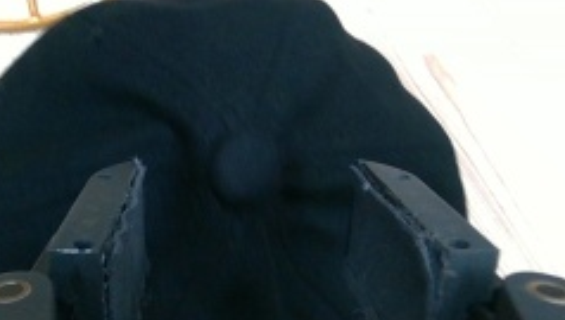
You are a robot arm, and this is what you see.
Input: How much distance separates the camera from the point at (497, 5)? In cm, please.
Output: 27.4 cm.
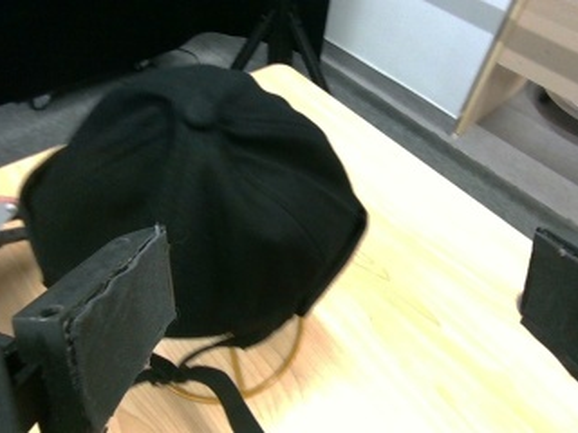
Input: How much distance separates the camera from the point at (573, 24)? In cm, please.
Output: 108.5 cm.
